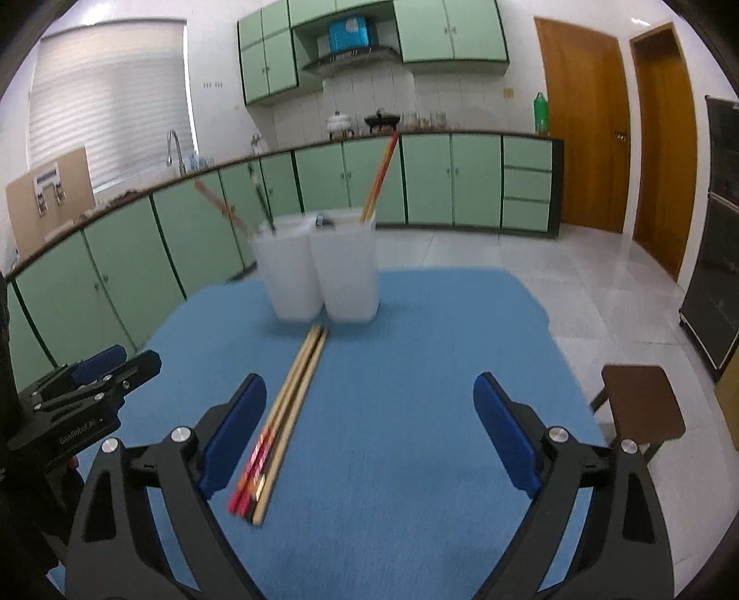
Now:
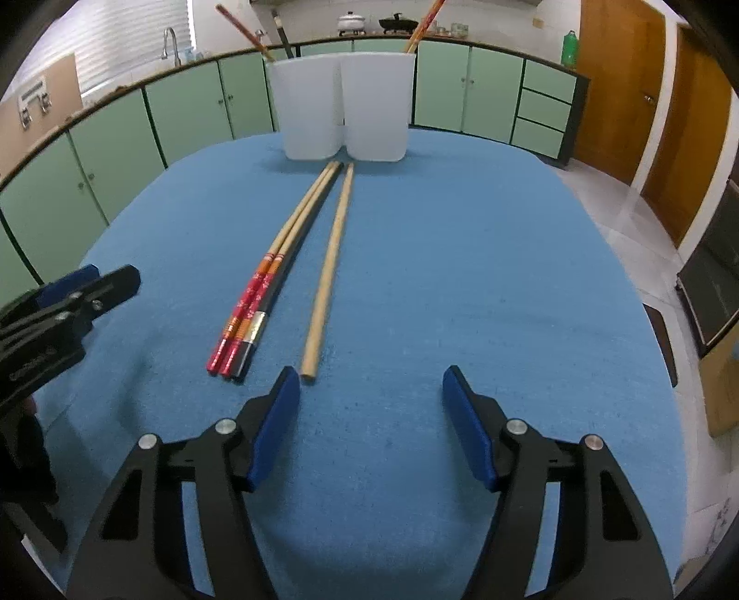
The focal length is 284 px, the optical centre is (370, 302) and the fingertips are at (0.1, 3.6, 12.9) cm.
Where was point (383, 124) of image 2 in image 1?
[353, 293]
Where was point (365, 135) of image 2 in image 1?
[339, 302]
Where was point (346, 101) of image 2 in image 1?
[318, 273]
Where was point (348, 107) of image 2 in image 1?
[321, 278]
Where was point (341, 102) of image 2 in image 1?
[315, 274]
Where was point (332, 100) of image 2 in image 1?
[307, 273]
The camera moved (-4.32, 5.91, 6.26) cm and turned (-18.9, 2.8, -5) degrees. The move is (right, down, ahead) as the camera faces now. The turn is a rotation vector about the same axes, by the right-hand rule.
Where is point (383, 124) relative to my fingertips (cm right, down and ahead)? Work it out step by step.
In image 1: (353, 293)
Lens distortion: too large to triangulate
Estimated depth ~ 24.7 cm
Right of the camera ~ 1.4 cm
Down from the camera ~ -18.0 cm
From the fingertips = (right, down, depth) - fingertips = (1.4, -18.0, 24.7) - (0.1, 3.6, 12.9) = (1.3, -21.6, 11.8) cm
Between the fingers? no
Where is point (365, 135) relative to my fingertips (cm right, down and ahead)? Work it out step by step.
In image 1: (339, 302)
Lens distortion: too large to triangulate
Estimated depth ~ 25.8 cm
Right of the camera ~ -0.5 cm
Down from the camera ~ -17.4 cm
From the fingertips = (right, down, depth) - fingertips = (-0.5, -17.4, 25.8) - (0.1, 3.6, 12.9) = (-0.6, -21.0, 12.9) cm
Between the fingers? no
